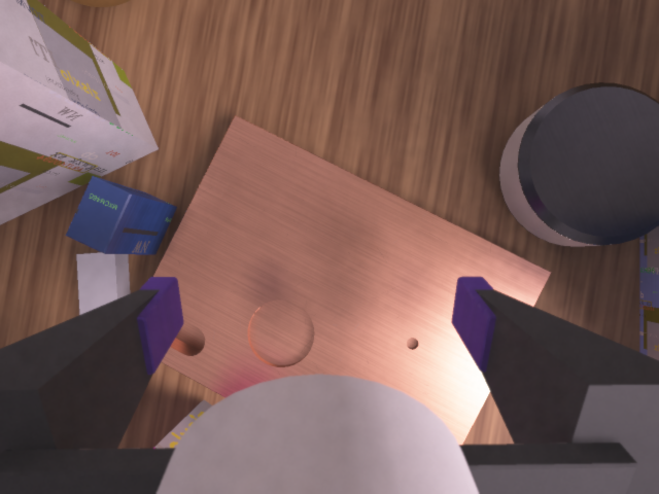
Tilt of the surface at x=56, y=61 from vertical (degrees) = 0
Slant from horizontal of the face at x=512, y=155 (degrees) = 90
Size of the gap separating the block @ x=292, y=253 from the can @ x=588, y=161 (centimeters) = 1.8
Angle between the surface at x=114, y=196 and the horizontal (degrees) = 0
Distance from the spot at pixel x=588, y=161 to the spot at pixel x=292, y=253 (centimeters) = 16.2
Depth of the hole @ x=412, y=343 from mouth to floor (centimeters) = 0.4
